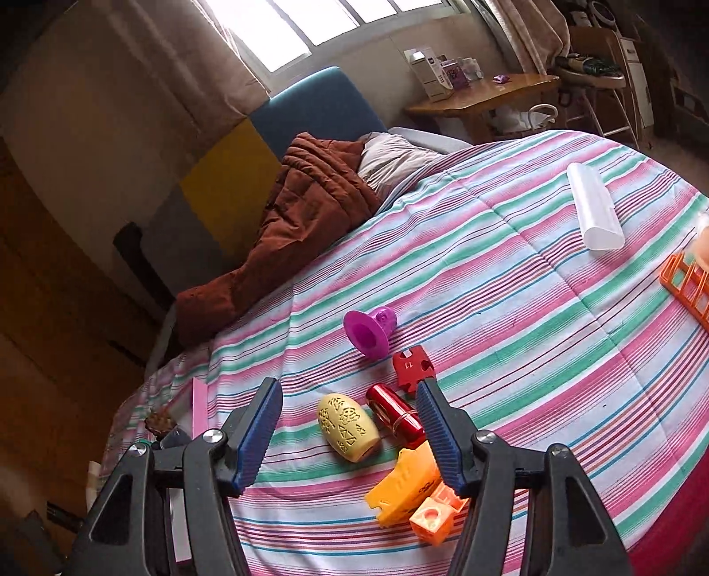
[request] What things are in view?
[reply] A striped bed holds a brown blanket, a purple funnel-shaped object, a yellow egg-shaped object, a red cylinder, red and orange blocks and a white container, with a wooden table and a window behind.
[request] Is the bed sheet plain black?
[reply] No, the sheet has colourful stripes on white.
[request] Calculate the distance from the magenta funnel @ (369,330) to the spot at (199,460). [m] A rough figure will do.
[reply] 0.21
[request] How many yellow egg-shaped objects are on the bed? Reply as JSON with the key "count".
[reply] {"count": 1}
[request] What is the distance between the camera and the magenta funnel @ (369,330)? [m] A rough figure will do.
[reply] 0.26
